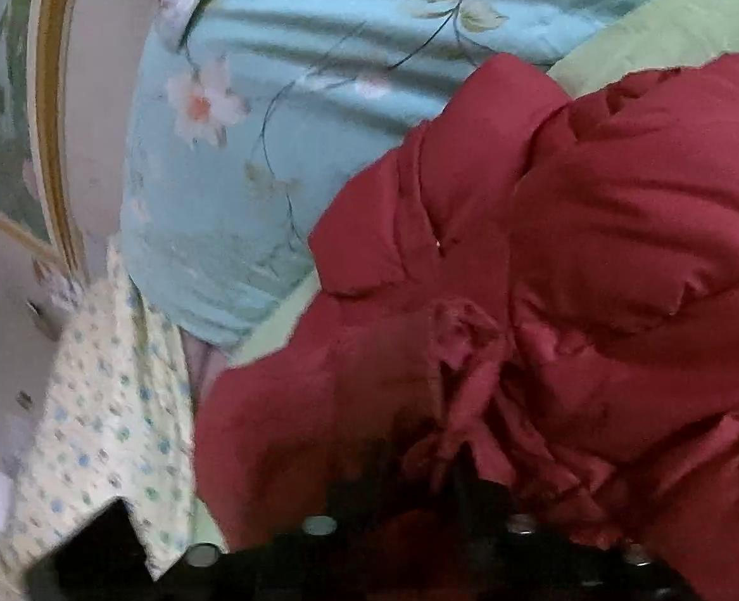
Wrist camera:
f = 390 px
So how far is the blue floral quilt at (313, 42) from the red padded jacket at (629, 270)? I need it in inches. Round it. Best guess: 12 inches.
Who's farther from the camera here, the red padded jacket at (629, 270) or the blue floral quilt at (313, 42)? The farther one is the blue floral quilt.
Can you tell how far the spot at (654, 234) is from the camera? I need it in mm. Roughly 86 millimetres.
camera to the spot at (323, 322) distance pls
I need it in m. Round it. About 0.36 metres.
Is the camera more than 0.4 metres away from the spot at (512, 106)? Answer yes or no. No
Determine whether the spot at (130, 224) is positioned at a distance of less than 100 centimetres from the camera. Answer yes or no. Yes
